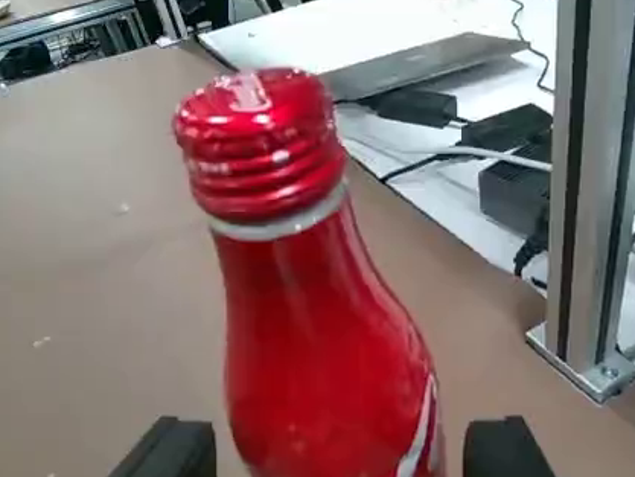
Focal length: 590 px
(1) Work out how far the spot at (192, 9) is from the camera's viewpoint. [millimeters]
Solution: The depth is 2028 mm.
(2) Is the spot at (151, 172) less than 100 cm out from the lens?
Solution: Yes.
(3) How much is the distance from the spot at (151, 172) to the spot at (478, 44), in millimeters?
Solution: My estimate is 549 mm.
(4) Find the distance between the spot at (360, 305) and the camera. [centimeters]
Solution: The depth is 11.9 cm.
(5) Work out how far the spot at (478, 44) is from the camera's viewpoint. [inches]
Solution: The camera is 37.1 in from the spot at (478, 44).
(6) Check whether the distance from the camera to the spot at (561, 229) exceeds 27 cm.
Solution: Yes.
